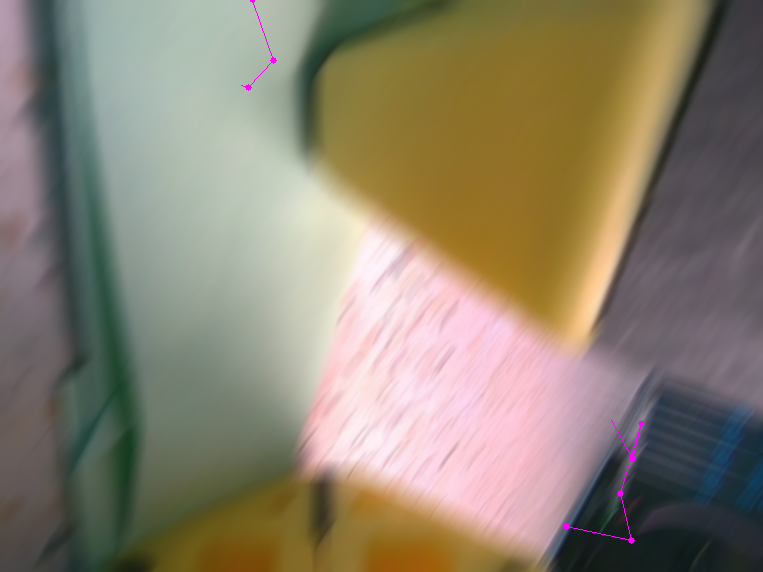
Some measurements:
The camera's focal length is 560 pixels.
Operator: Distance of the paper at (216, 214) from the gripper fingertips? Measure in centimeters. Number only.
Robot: 5.5
